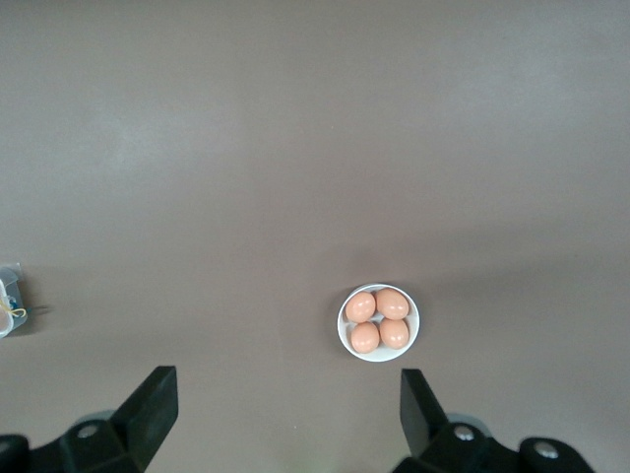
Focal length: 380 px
What's the sideways correction so the jaws line up with the white bowl at <384, 354>?
right by 11.3 cm
Estimate the distance between the fingertips and the orange-brown egg at <395, 332>.
about 40.4 cm
What advance is still needed to bring the fingertips level with the white bowl at <384, 354>?
about 38.0 cm
